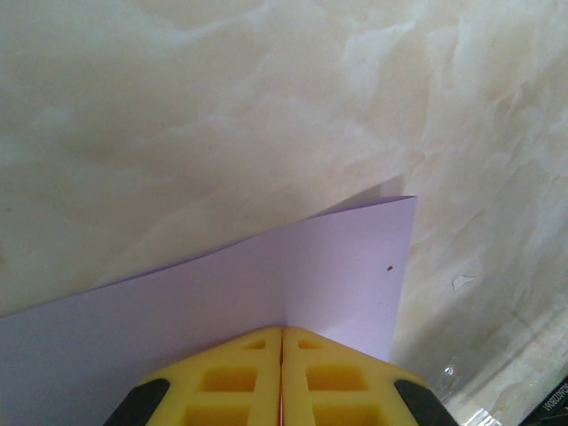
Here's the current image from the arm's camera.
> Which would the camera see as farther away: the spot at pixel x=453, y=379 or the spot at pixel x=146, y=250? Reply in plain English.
The spot at pixel x=453, y=379 is further.
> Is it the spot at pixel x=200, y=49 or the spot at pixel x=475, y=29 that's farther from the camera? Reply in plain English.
Farther: the spot at pixel x=475, y=29
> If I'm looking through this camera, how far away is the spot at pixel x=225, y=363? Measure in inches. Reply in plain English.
The depth is 2.8 inches.
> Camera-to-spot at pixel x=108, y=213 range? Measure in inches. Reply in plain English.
Looks like 2.3 inches.
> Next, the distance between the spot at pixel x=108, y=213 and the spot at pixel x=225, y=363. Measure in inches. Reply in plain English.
~1.5 inches
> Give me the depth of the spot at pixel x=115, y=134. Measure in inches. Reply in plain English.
I'd say 2.2 inches.
